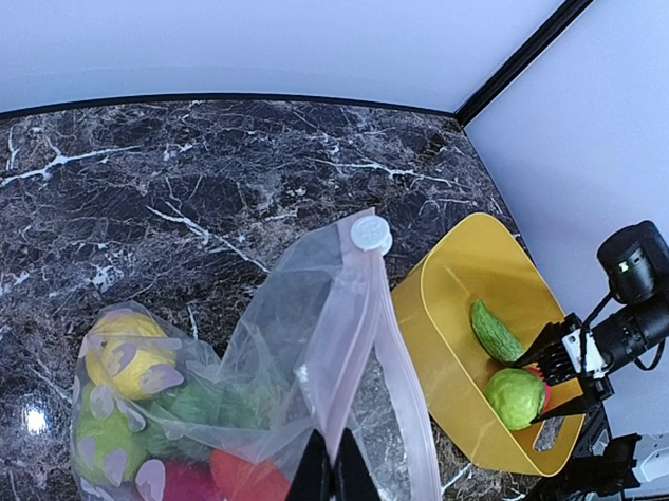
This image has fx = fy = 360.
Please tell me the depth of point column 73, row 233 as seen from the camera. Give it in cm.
31.2 cm or so.

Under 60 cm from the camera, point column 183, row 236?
Yes

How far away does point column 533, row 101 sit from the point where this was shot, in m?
Its depth is about 0.654 m.

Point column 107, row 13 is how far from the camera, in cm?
Its depth is about 30.1 cm.

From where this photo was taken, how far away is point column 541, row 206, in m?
Maybe 0.687 m.

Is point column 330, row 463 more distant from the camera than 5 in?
No

